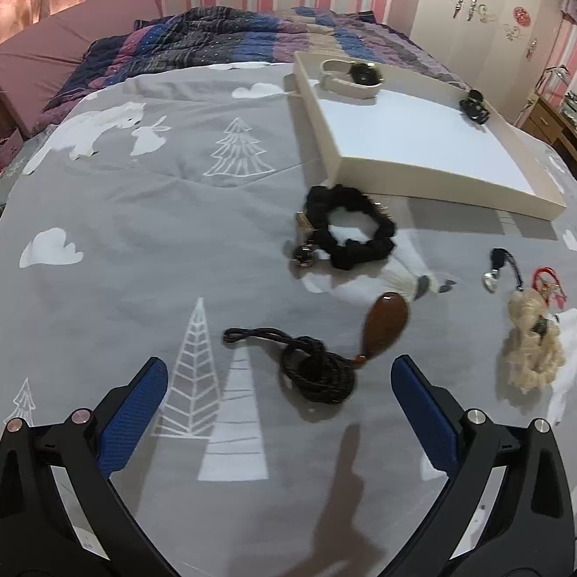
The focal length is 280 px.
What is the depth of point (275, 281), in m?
0.159
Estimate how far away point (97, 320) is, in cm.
14.0
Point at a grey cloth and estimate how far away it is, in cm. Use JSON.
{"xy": [185, 247], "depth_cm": 16.5}
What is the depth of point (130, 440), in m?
0.073
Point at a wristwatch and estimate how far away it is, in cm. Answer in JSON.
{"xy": [367, 81], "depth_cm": 25.6}
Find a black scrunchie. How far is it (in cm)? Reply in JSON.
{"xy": [321, 201], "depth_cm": 16.6}
